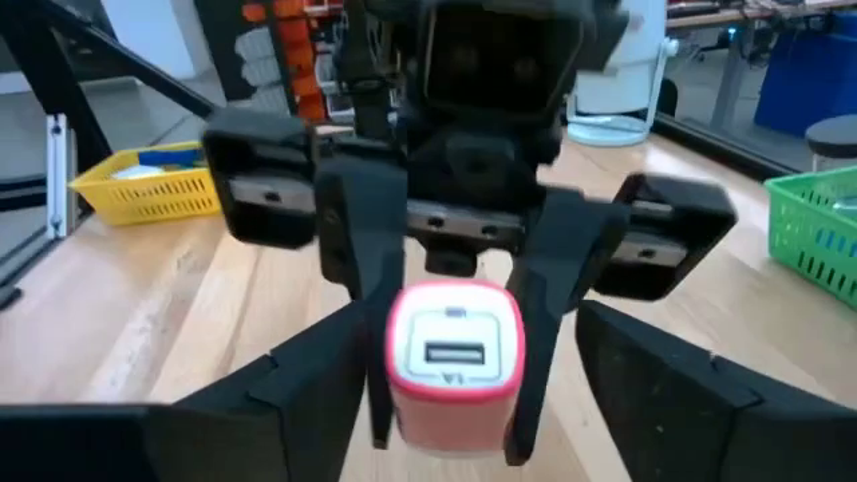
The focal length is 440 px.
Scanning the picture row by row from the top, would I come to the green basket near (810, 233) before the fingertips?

Yes.

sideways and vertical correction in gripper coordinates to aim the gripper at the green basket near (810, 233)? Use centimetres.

The in-plane displacement from the gripper axis to the green basket near (810, 233) amounts to 23.7 centimetres to the right and 3.7 centimetres down.

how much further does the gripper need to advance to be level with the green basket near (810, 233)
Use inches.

About 6.7 inches.

